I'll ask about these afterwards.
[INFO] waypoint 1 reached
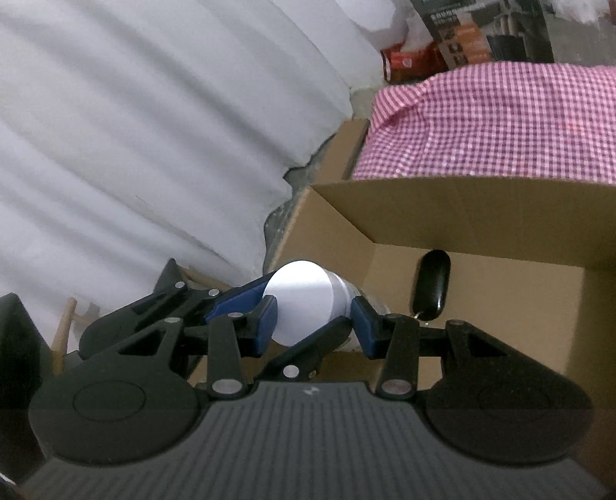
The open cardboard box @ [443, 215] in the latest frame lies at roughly 7.9 inches from the camera.
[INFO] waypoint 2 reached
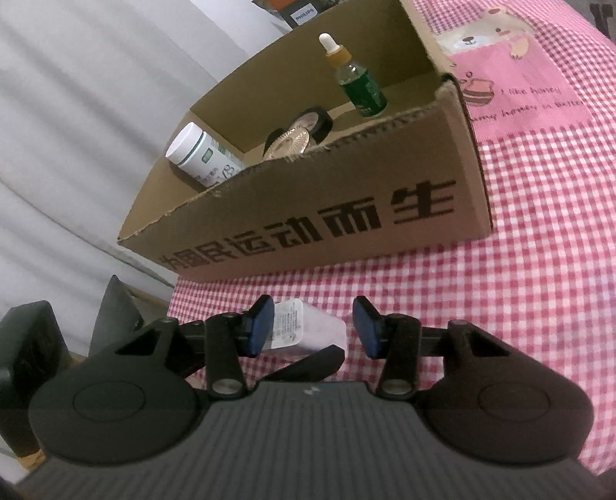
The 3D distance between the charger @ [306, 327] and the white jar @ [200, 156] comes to 9.6 inches.
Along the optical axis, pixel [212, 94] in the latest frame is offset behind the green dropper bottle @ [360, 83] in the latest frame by 3.5 inches.
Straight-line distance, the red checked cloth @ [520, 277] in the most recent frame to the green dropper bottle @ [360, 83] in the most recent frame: 8.3 inches.
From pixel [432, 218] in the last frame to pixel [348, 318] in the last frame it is 3.5 inches.
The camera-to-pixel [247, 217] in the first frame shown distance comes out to 47.0 inches.
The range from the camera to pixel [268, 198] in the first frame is 49.9 inches.
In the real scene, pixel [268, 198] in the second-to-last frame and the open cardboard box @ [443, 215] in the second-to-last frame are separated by 43.9 inches, point to point.
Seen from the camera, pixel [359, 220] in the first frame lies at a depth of 10.7 inches.
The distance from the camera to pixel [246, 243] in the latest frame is 7.8 inches.
